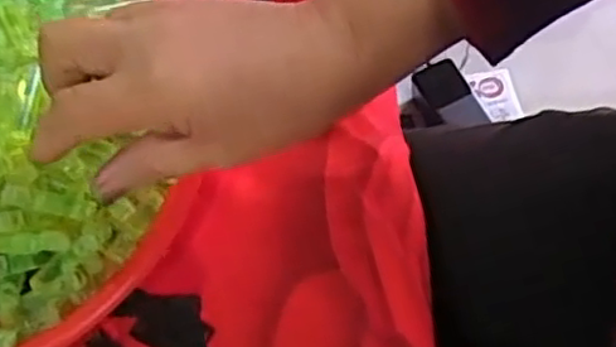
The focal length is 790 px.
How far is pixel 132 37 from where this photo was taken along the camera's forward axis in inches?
13.14

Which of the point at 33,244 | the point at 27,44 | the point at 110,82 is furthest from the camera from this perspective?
the point at 27,44

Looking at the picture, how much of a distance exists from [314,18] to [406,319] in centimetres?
15.7

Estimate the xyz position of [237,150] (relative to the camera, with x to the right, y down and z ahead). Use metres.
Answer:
(-0.030, -0.010, 0.346)

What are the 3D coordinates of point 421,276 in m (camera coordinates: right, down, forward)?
(0.059, 0.054, 0.411)

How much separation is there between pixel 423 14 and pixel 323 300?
146 mm

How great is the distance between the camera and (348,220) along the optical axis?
0.411 metres

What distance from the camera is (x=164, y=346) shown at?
0.394 m

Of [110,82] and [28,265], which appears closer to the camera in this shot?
[110,82]

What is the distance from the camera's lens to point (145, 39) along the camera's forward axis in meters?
0.332

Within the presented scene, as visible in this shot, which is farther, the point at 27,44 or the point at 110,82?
the point at 27,44

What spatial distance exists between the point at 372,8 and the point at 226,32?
0.209 feet

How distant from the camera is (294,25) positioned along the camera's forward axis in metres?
0.342

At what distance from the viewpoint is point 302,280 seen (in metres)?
0.401

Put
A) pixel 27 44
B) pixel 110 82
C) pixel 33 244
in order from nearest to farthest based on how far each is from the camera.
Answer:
1. pixel 110 82
2. pixel 33 244
3. pixel 27 44

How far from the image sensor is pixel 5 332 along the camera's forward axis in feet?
1.246

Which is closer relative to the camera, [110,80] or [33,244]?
[110,80]

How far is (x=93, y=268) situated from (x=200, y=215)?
0.194 ft

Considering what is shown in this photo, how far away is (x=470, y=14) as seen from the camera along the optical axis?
1.163 ft

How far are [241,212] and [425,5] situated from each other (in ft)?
0.482

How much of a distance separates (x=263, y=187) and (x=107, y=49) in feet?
0.388

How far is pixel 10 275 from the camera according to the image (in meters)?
0.382

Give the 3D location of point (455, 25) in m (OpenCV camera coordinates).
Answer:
(0.067, -0.067, 0.355)
